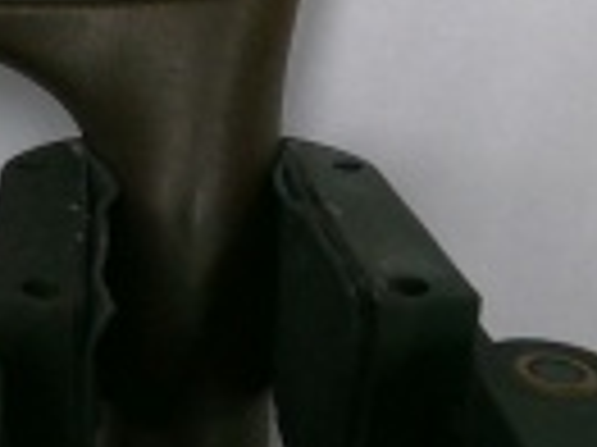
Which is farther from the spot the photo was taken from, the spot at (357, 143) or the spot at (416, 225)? the spot at (357, 143)
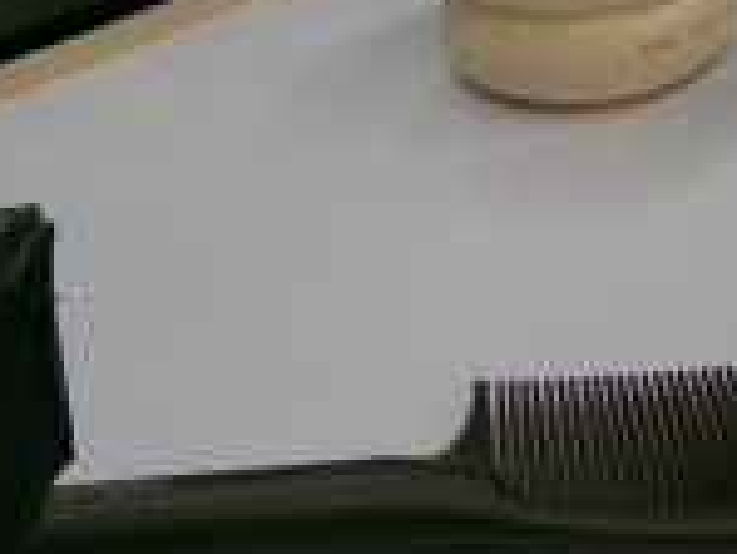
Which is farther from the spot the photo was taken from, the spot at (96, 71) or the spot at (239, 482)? the spot at (96, 71)
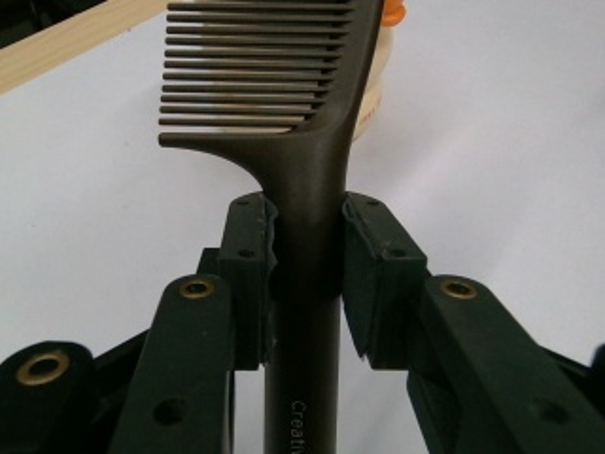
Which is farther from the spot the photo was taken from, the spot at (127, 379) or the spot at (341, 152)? the spot at (341, 152)
